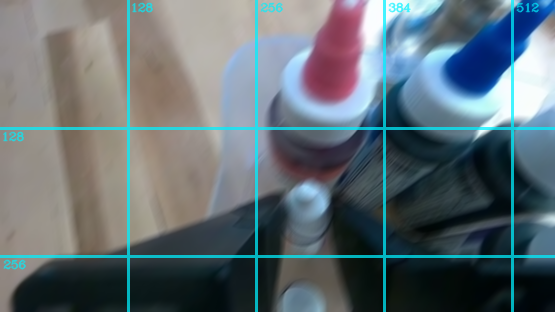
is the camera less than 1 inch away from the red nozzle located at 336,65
Nope.
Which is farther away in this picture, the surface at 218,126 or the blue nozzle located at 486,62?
The surface at 218,126.
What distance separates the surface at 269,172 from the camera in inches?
About 6.6 inches.
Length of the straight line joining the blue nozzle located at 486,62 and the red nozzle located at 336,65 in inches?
About 1.5 inches.
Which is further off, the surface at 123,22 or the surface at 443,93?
The surface at 123,22.
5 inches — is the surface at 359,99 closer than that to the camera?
Yep.
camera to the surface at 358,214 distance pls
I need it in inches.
About 3.3 inches.
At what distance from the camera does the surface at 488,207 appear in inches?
About 4.0 inches.
